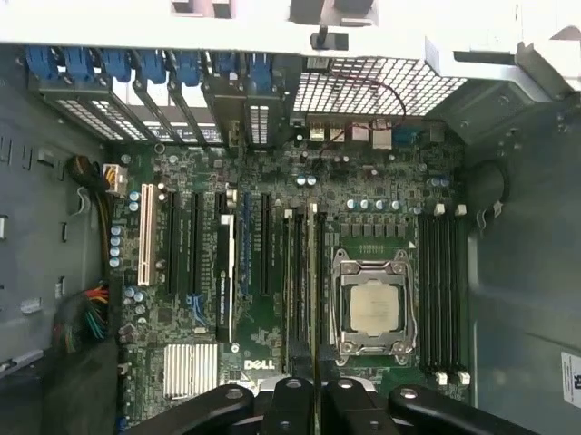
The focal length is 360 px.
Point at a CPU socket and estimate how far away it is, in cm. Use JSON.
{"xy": [374, 319], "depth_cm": 31.5}
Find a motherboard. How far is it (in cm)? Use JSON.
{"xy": [301, 257], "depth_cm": 32.1}
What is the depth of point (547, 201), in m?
0.242
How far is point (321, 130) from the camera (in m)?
0.317
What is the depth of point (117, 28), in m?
0.172
